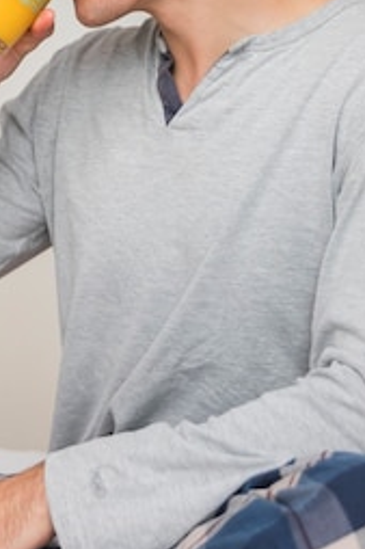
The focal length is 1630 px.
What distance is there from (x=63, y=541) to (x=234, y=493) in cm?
13

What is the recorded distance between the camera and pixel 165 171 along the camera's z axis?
4.85 ft

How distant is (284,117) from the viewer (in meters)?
1.41

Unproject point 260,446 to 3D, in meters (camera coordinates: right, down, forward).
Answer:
(0.06, 0.12, 1.19)

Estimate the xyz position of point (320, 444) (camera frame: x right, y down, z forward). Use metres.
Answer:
(0.10, 0.12, 1.21)

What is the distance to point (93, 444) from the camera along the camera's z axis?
1211 millimetres

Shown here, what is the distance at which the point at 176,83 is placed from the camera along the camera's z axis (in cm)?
158

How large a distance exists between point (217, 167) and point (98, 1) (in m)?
0.21

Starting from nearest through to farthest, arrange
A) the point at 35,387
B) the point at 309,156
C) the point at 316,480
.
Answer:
the point at 316,480, the point at 309,156, the point at 35,387

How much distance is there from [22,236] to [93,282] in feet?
0.70

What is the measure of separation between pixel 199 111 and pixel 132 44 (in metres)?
0.19

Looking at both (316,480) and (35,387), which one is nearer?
(316,480)

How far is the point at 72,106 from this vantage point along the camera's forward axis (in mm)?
1621

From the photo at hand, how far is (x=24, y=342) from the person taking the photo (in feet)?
10.3

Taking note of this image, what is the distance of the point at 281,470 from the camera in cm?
115

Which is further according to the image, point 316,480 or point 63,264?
point 63,264

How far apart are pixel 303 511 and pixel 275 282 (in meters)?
0.37

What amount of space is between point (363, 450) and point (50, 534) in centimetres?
24

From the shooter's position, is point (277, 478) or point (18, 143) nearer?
point (277, 478)

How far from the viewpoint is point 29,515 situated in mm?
1202

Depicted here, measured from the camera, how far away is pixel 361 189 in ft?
4.33

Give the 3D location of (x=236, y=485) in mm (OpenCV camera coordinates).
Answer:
(38, 148, 1158)

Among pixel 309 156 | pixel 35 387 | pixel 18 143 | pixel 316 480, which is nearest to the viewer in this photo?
pixel 316 480
